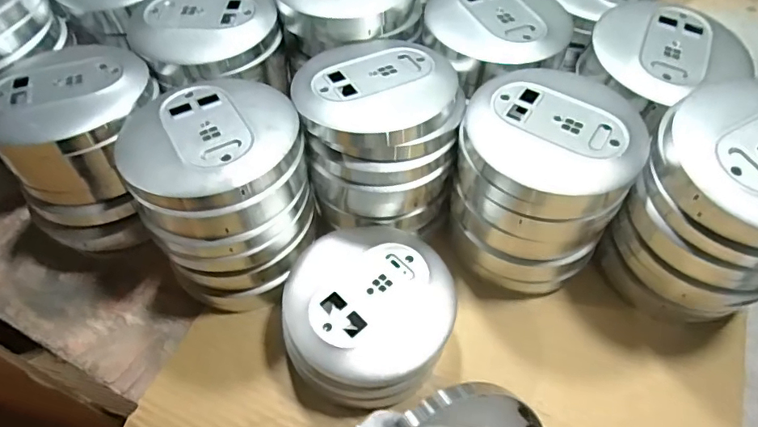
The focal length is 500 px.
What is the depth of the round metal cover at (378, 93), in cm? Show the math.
Opposite edges: (290, 98), (464, 98)
True size ~ 15.0 cm
Apparent size = 464 - 290 = 174 px
Distance = focal length * true size / apparent size = 500 * 15.0 / 174 = 43.1 cm
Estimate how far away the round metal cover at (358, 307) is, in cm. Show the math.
Opposite edges: (371, 226), (371, 408)
True size ~ 14.7 cm
Apparent size = 408 - 226 = 182 px
Distance = focal length * true size / apparent size = 500 * 14.7 / 182 = 40.4 cm
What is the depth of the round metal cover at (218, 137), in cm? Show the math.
Opposite edges: (117, 139), (299, 139)
True size ~ 14.2 cm
Apparent size = 299 - 117 = 182 px
Distance = focal length * true size / apparent size = 500 * 14.2 / 182 = 39.0 cm
